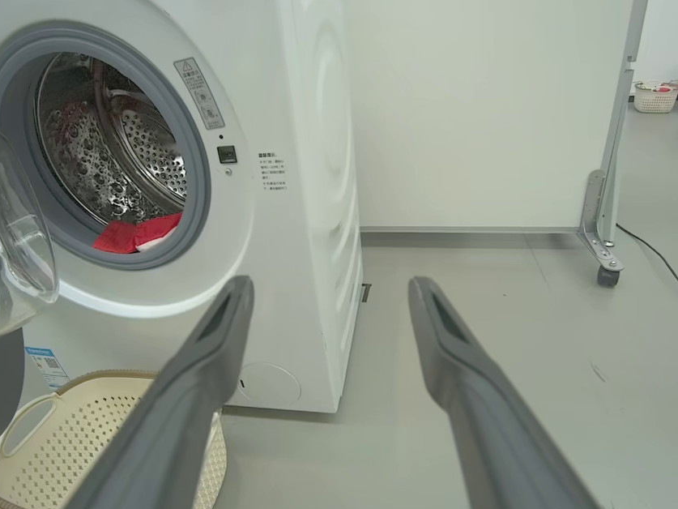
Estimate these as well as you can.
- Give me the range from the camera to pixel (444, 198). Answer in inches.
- Looks like 39.2 inches.
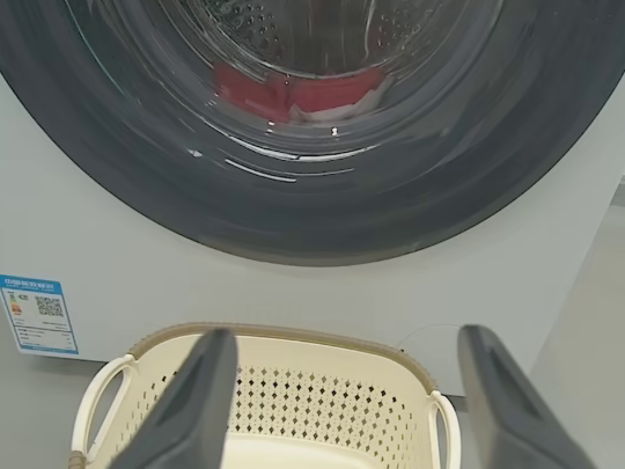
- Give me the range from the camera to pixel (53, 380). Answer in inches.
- Looks like 23.2 inches.
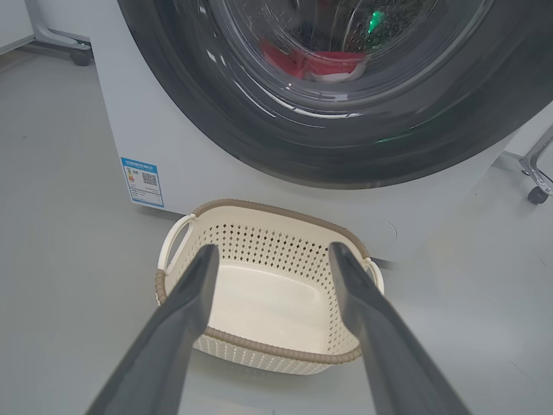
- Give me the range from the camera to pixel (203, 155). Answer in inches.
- Looks like 16.2 inches.
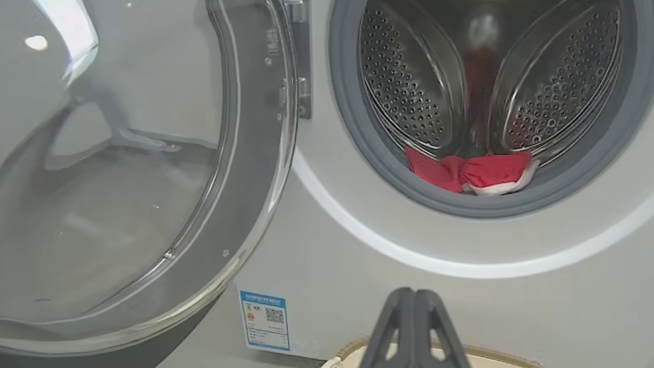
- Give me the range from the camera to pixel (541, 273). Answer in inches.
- Looks like 17.5 inches.
